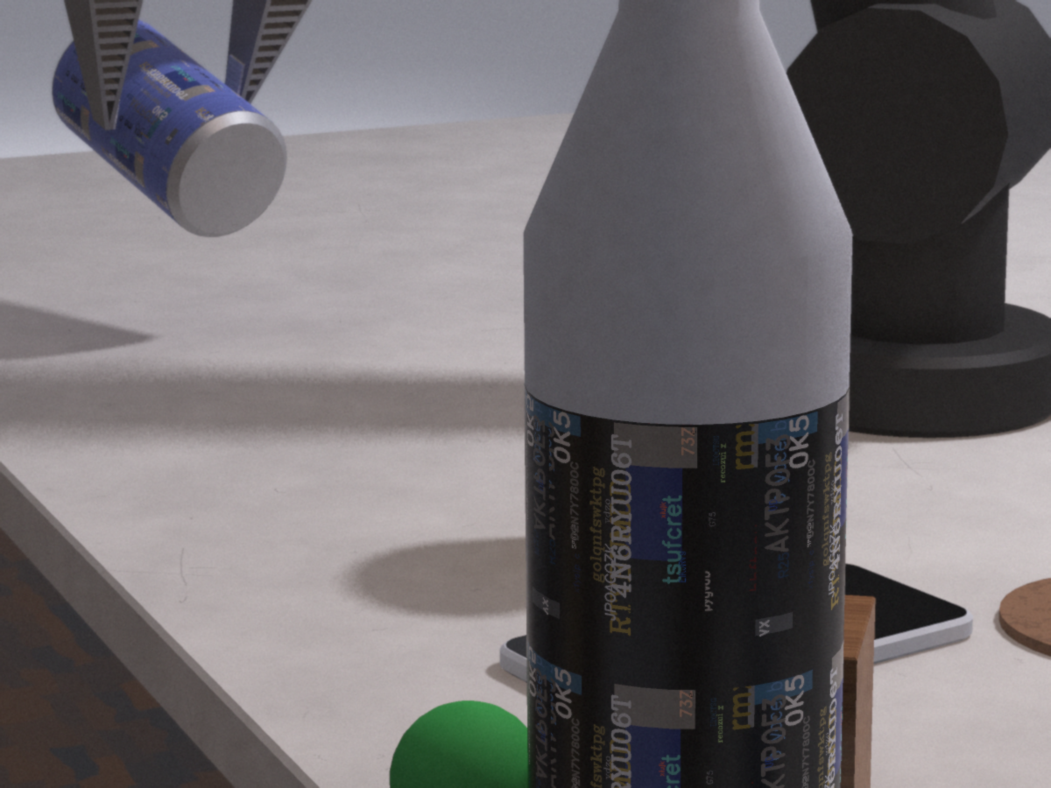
**Question:** the depth at the can at 179,137?
Options: 315.5 cm | 79.5 cm | 125.9 cm | 199.3 cm
**Answer:** 125.9 cm

**Question:** Tell me the distance from the camera to pixel 184,67.
Options: 65.9 cm | 129.8 cm
**Answer:** 129.8 cm

**Question:** Pixel 815,229 and pixel 143,446: which is further from the camera?
Options: pixel 143,446 | pixel 815,229
**Answer:** pixel 143,446

**Question:** Tell me the distance from the camera to pixel 886,193.
Options: 320.0 cm | 189.6 cm | 66.6 cm | 112.3 cm
**Answer:** 112.3 cm

